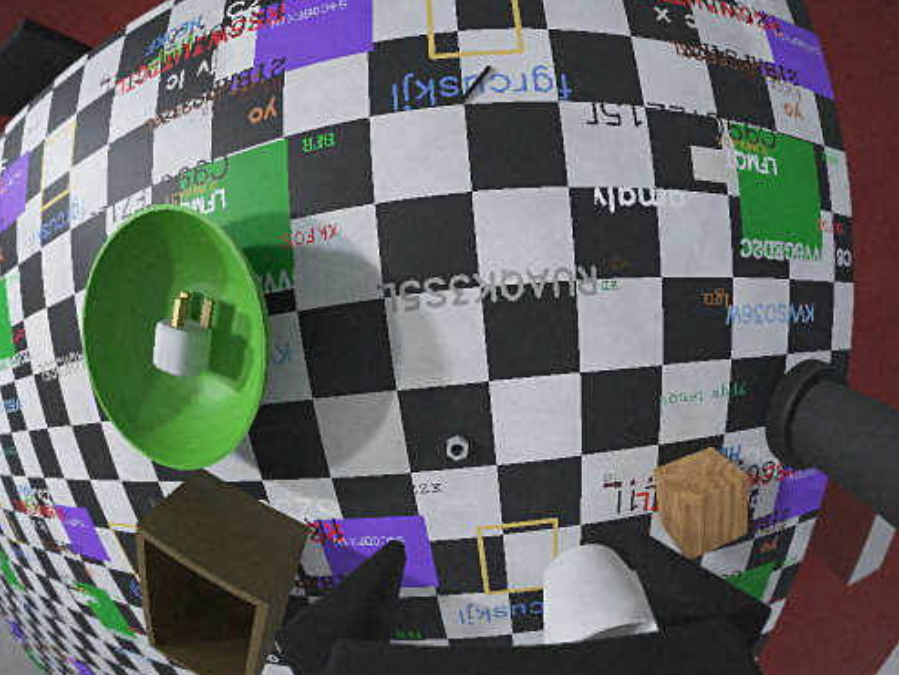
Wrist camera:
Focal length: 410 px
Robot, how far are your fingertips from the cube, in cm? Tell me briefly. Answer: Estimated at 14.4 centimetres.
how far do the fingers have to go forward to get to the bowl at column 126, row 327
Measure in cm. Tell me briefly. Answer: Roughly 8.5 centimetres ahead of the tips.
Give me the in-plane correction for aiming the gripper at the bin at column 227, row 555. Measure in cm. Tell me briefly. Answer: Just 17.4 centimetres to the left and 5.6 centimetres down.
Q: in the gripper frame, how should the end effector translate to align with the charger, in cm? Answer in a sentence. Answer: Move 19.1 centimetres to the left and 7.3 centimetres up to align with the charger.
